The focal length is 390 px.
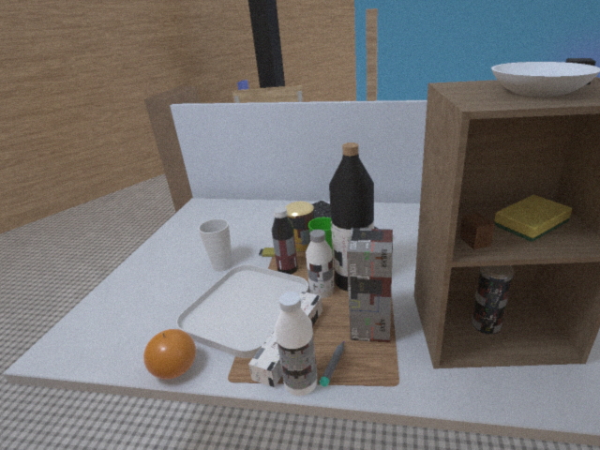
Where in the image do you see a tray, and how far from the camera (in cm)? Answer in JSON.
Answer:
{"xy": [239, 309], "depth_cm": 80.6}

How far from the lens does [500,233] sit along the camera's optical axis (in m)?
0.573

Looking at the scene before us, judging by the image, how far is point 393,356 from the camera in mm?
659

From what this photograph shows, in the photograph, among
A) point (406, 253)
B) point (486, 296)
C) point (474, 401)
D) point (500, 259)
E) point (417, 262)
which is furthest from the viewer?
point (406, 253)

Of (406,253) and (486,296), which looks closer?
(486,296)

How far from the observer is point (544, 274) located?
2.317ft

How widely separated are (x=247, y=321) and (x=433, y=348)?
359 mm

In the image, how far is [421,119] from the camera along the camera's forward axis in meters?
1.057

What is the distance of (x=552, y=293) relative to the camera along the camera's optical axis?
678 mm

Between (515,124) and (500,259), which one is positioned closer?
(500,259)

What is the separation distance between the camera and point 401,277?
85.2 cm

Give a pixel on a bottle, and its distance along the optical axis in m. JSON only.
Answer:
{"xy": [284, 242], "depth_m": 0.856}

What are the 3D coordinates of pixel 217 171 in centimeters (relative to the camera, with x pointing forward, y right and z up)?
(129.1, -26.5, 17.5)

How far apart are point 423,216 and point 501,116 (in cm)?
26.5

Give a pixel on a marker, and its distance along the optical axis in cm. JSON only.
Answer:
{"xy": [332, 365], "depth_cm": 64.2}

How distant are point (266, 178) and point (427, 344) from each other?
773mm

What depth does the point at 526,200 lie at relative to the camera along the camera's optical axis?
2.000 ft

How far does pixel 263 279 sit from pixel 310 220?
0.595 ft

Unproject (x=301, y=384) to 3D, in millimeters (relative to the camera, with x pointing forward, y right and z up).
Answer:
(602, 3, -249)

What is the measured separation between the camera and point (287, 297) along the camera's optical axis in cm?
55.6
